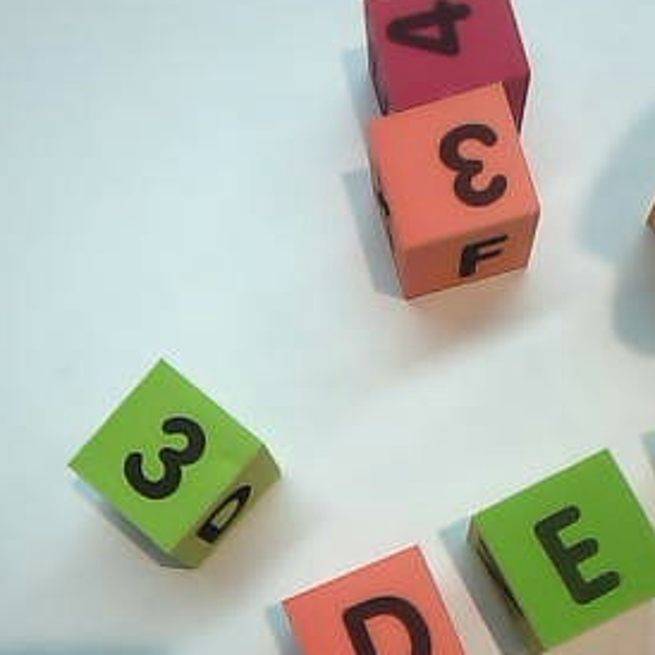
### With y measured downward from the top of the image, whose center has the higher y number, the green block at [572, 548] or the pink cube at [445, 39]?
the green block

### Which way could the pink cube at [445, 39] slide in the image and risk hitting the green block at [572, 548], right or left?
right

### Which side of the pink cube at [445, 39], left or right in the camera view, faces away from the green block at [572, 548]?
left

